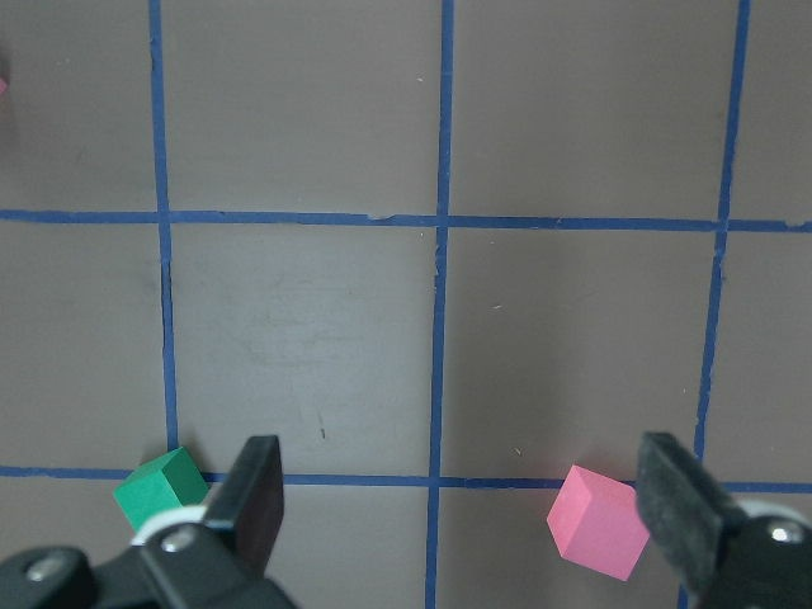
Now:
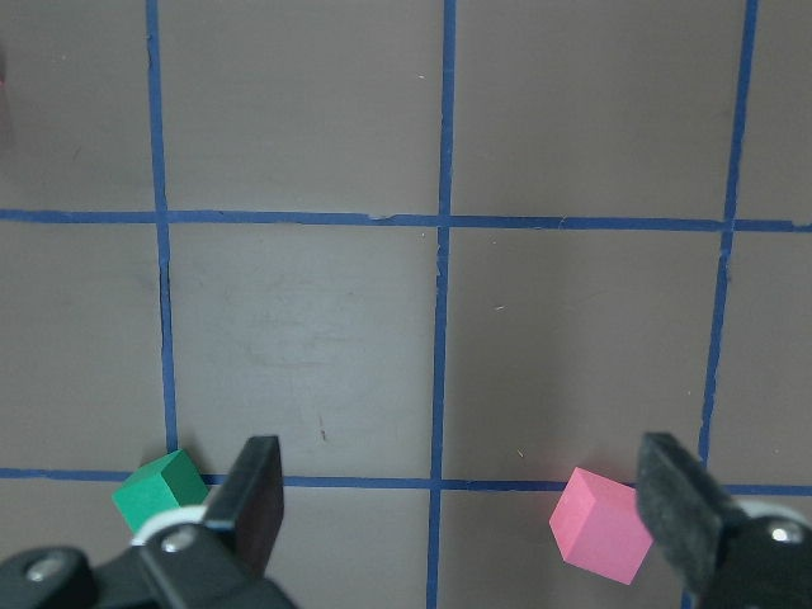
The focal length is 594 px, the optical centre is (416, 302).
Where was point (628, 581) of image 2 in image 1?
[625, 578]
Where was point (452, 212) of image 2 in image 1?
[450, 212]
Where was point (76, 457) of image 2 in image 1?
[78, 455]
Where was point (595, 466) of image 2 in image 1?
[592, 463]
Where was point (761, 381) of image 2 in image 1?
[756, 379]
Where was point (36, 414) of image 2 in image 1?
[38, 412]
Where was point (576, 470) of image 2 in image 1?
[573, 467]
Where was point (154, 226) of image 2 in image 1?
[156, 226]
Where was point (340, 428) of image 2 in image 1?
[340, 426]
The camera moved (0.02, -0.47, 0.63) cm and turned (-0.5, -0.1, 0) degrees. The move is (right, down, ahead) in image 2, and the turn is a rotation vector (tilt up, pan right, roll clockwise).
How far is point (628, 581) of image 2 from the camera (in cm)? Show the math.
Match in image 1: (625, 578)
Lens distortion: small
With the camera's turn undone = (625, 578) rotated by (0.5, 0.1, 0) degrees = (625, 572)
Disparity in y = 572 - 581 = -9 px, too small to triangulate
Depth: about 48.4 cm
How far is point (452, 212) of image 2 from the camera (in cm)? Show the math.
Match in image 1: (450, 212)
Lens distortion: small
With the camera's turn undone = (450, 212) rotated by (0.5, 0.1, 0) degrees = (451, 207)
Disparity in y = 207 - 212 = -5 px, too small to triangulate
Depth: about 49.6 cm
